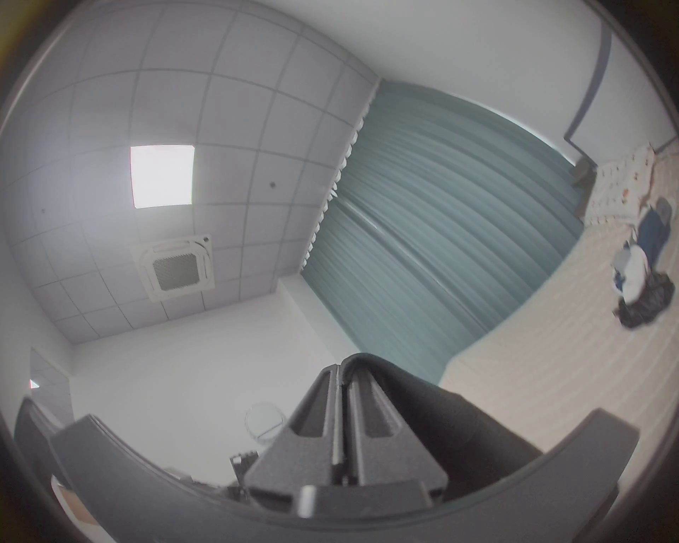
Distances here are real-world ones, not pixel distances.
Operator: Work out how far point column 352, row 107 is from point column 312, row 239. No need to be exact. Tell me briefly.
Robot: Best guess: 209cm.
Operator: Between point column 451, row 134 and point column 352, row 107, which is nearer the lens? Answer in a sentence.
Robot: Pretty sure it's point column 451, row 134.
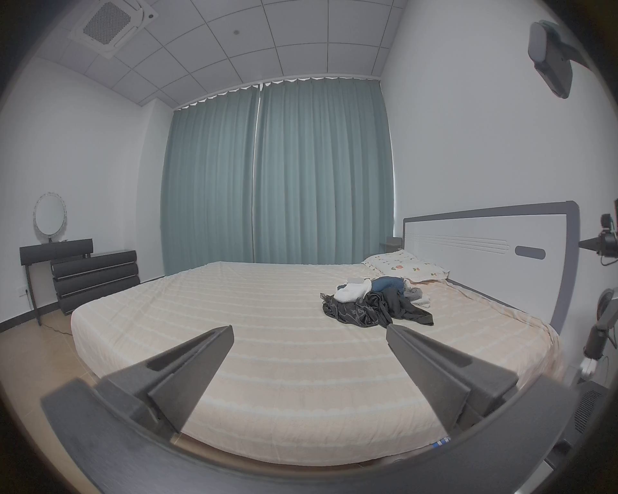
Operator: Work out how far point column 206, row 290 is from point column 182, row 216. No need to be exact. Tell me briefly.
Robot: Best guess: 188cm.
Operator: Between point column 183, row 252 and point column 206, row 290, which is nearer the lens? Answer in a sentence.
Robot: Pretty sure it's point column 206, row 290.
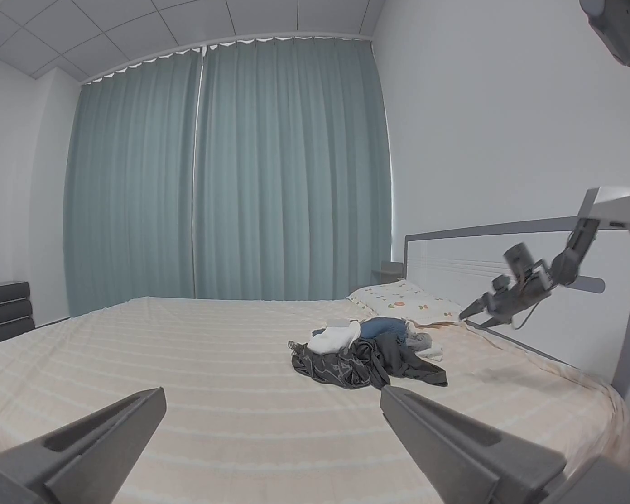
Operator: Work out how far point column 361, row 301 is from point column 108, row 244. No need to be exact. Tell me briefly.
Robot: Best guess: 234cm.
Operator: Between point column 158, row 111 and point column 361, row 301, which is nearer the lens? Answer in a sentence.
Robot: Pretty sure it's point column 361, row 301.
